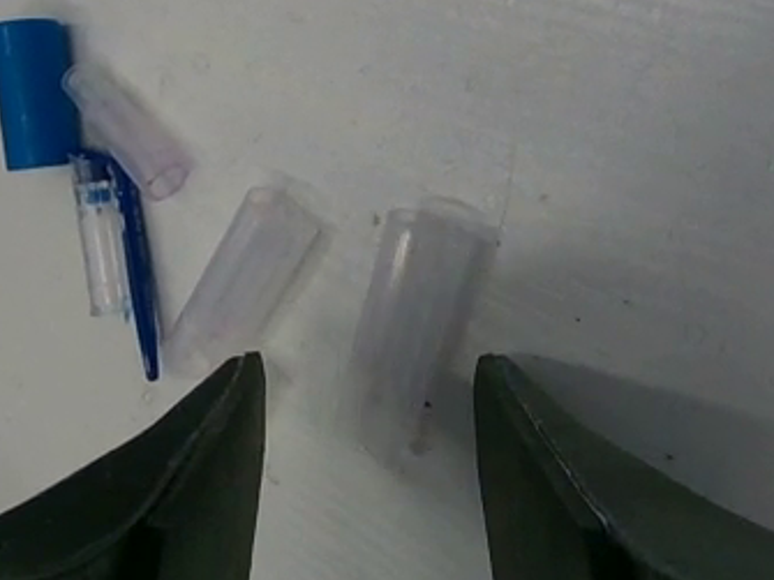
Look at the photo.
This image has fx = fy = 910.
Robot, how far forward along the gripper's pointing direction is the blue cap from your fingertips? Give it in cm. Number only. 5.4
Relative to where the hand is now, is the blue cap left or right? left
